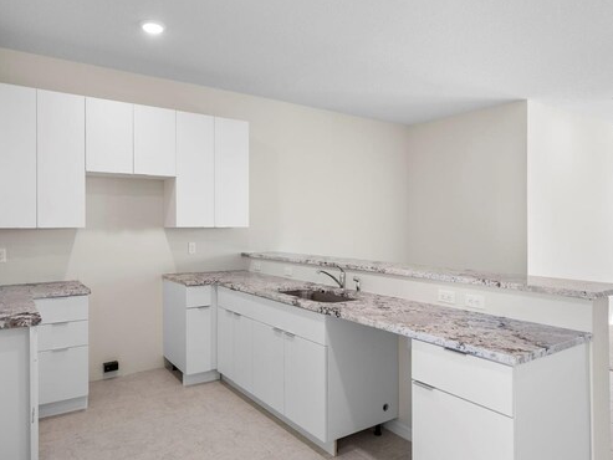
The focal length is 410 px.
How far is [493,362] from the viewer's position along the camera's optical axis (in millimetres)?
1618

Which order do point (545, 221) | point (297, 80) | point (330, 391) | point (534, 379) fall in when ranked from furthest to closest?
point (545, 221) → point (297, 80) → point (330, 391) → point (534, 379)

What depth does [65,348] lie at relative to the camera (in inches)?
112

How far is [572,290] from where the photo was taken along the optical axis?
6.30 feet

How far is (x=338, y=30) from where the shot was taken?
297 centimetres

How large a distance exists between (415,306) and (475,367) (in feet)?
2.45

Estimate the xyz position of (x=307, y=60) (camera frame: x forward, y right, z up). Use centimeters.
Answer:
(349, 0, 143)

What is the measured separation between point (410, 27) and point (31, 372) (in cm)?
315

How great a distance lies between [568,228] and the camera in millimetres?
5332

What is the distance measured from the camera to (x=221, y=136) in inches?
149

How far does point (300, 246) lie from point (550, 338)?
3193 millimetres

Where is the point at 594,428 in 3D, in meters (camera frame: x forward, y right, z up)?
(1.98, 1.28, -0.89)

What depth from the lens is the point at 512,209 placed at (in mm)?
4811

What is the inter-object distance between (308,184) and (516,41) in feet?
7.93

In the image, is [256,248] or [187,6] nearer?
[187,6]

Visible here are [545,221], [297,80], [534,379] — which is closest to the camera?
[534,379]

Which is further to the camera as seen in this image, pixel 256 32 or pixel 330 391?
pixel 256 32

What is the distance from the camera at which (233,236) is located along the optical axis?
426cm

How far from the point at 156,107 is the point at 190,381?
93.6 inches

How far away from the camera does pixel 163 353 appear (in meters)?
3.85

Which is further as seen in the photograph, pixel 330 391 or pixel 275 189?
pixel 275 189

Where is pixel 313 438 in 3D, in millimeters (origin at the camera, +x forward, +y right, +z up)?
(2541, 38, -1268)

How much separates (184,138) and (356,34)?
1.64 metres
